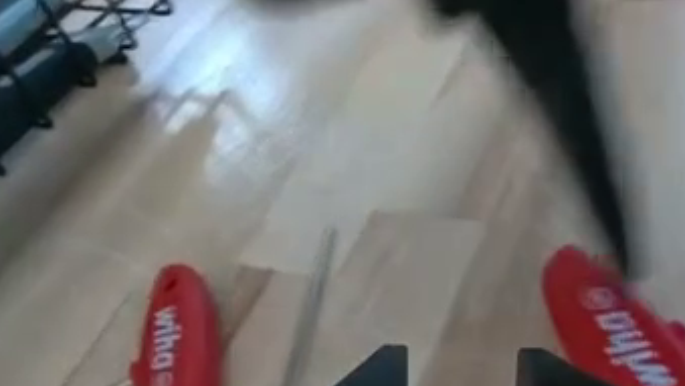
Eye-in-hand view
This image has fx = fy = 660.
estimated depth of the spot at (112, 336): 24 centimetres
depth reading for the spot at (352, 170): 26 centimetres
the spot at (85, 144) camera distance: 35 centimetres
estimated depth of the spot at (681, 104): 22 centimetres
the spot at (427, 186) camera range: 23 centimetres
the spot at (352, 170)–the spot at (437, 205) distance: 4 centimetres
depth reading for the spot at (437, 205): 23 centimetres
